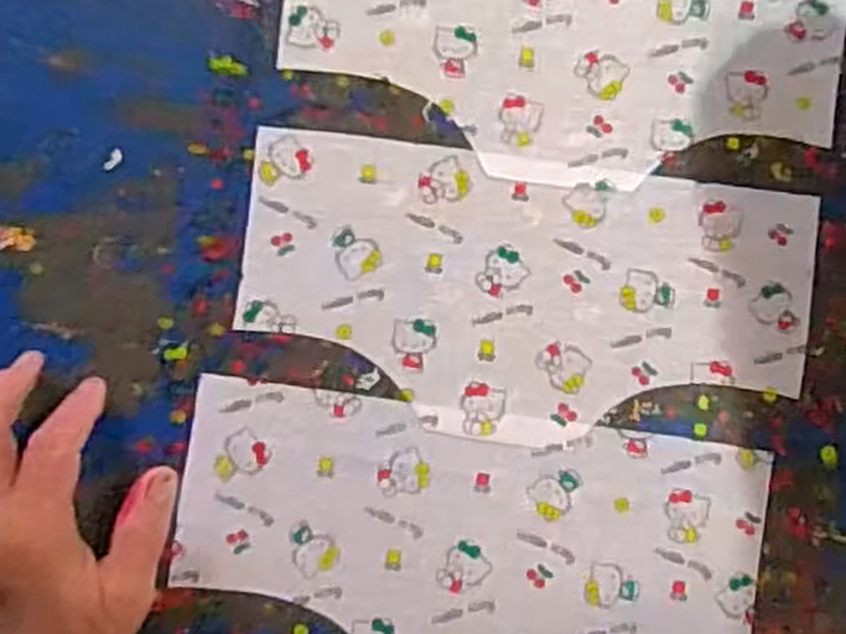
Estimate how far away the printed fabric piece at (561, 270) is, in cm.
51.5
